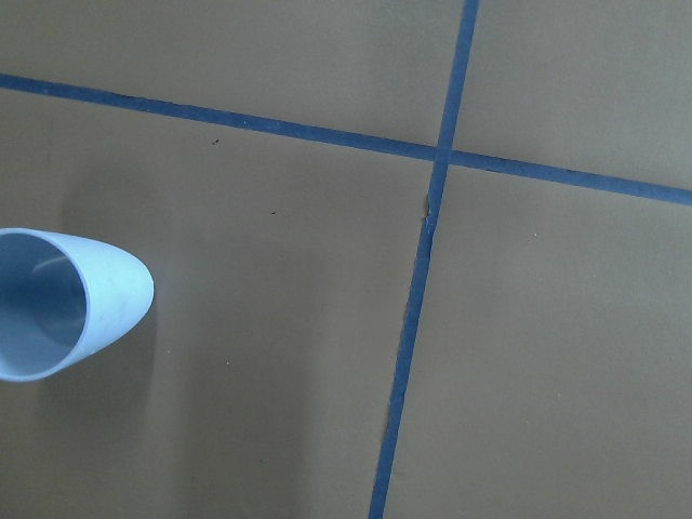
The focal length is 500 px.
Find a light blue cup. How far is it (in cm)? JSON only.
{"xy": [58, 323], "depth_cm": 32.5}
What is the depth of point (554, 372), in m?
0.35
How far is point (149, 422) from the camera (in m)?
0.36
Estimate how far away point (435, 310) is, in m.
0.35
